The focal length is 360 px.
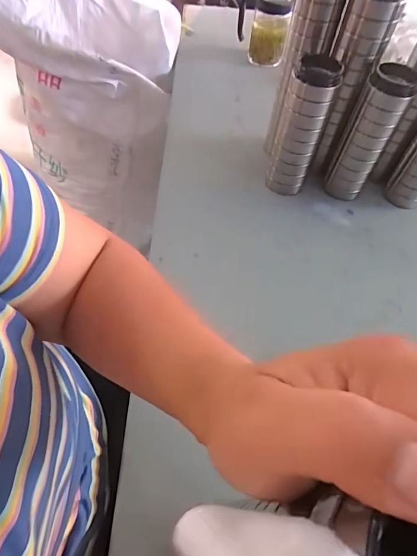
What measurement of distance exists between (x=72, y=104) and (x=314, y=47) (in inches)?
22.11

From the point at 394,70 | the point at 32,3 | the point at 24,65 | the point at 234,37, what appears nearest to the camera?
the point at 394,70

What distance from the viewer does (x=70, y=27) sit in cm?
78.2

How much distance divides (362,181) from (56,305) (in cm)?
50.9

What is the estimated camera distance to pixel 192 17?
107.0 cm

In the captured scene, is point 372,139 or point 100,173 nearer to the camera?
point 372,139

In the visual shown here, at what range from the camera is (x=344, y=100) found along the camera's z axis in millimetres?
538

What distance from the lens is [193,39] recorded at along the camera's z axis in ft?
3.16

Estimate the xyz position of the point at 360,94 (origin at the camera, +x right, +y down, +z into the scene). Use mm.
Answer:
(212, -256, 510)

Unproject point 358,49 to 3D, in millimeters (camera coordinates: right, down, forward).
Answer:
(197, -300, 482)

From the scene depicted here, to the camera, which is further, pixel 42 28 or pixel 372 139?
pixel 42 28

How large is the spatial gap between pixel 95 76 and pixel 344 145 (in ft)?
1.82

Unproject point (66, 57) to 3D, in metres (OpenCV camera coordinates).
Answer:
(-0.289, -0.447, 0.741)

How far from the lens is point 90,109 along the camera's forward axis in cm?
82.9

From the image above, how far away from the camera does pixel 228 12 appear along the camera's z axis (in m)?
1.05

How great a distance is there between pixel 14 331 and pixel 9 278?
0.130 ft

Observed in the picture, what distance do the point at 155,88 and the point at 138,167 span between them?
0.18 m

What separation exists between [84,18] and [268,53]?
1.345ft

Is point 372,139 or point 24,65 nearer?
point 372,139

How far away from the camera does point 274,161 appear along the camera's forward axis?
0.58 metres

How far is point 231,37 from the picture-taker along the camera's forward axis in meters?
0.90

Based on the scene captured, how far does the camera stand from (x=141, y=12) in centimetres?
76.7

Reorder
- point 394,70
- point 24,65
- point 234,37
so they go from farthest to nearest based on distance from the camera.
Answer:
point 234,37 → point 24,65 → point 394,70
